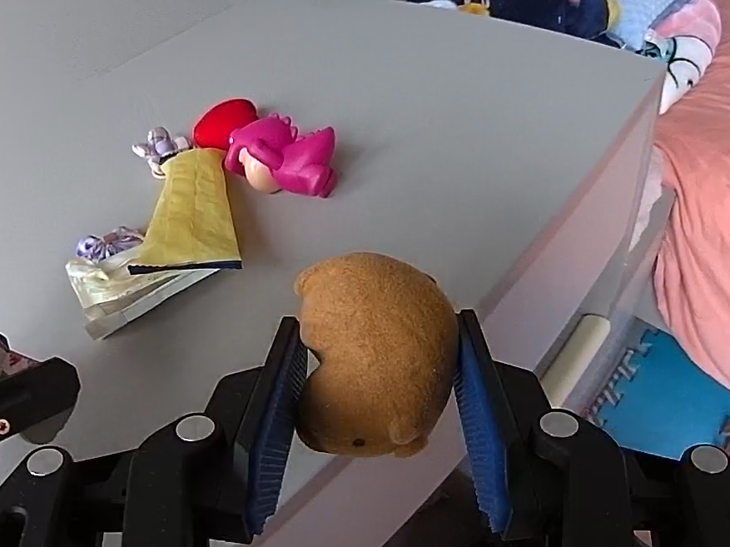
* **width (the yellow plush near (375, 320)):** 30 millimeters
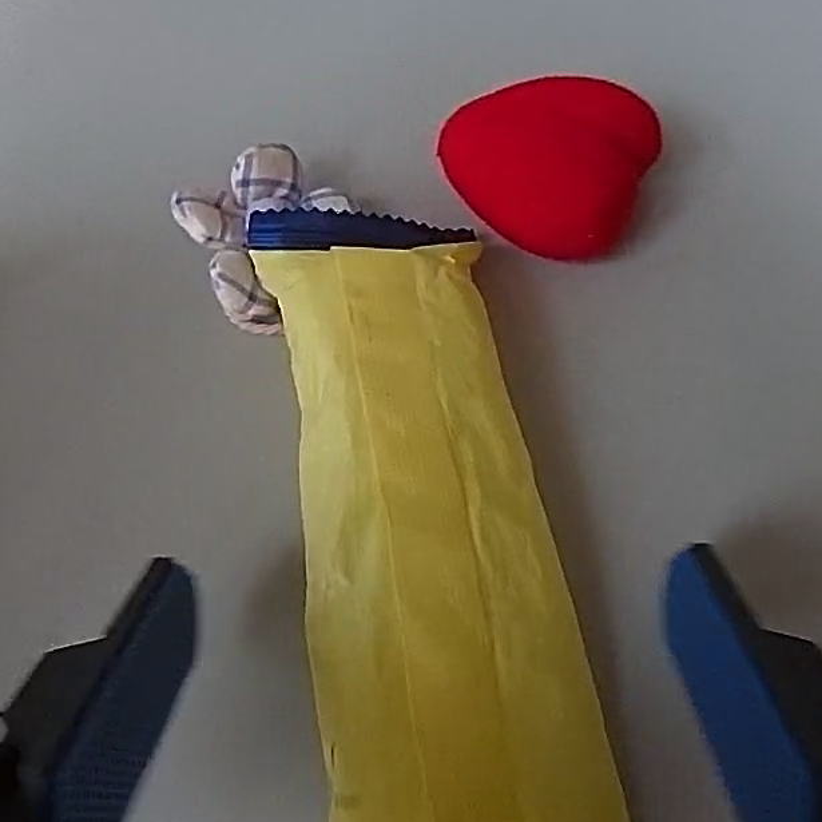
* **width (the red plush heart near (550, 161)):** 42 millimeters
